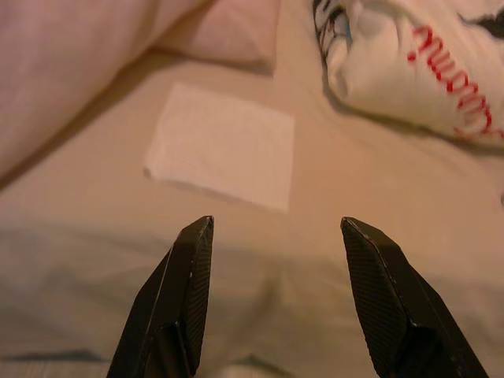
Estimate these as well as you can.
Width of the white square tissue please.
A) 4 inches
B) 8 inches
A)

